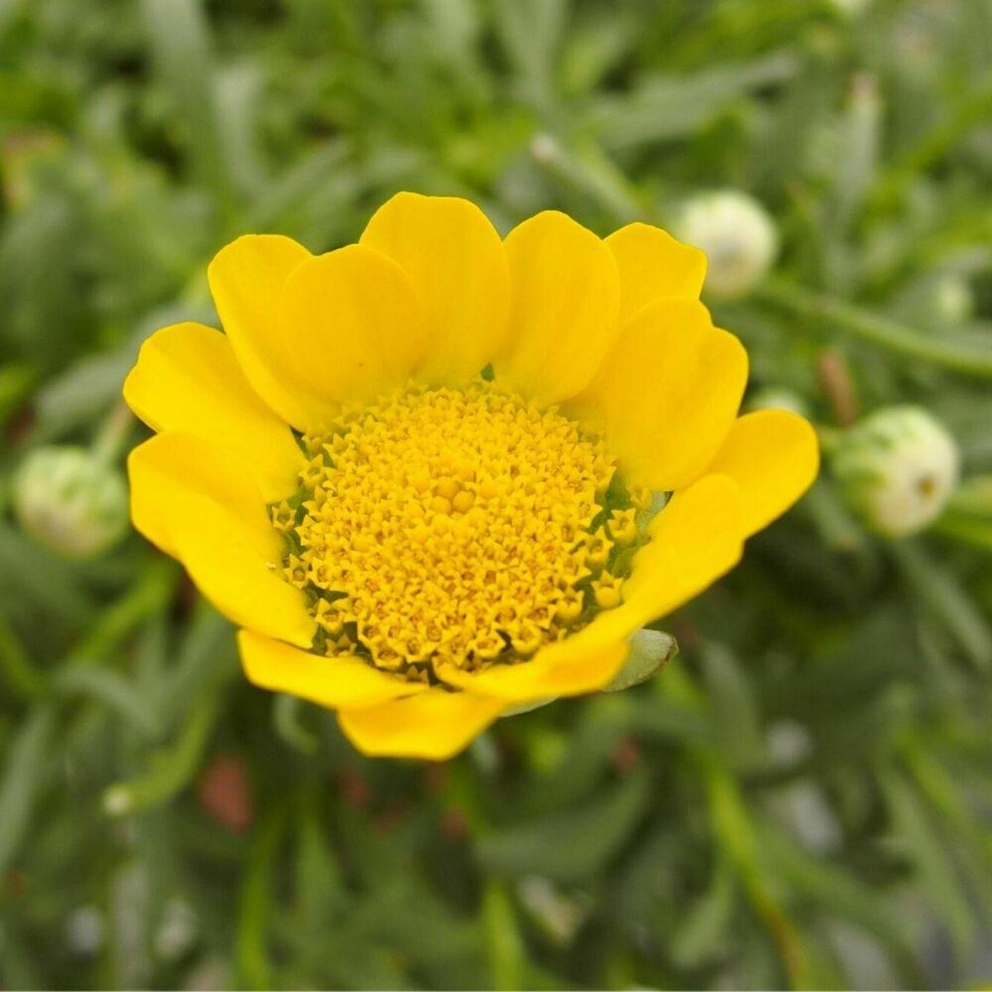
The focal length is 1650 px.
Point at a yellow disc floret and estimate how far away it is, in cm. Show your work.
Pixel: (455, 530)
Opposite edges: (289, 545), (637, 515)
Size in the image = √((637 - 289)² + (545 - 515)²) = 349 px
Real size ≈ 1.5 cm
Distance = focal length × real size / size in the image = 1650 × 1.5 / 349 = 7.1 cm
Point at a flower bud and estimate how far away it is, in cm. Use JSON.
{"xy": [898, 468], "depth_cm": 8.7}
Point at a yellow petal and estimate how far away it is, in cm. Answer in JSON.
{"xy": [215, 533], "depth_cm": 6.5}
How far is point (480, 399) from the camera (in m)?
0.074
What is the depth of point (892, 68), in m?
0.118
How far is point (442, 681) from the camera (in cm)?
6.7
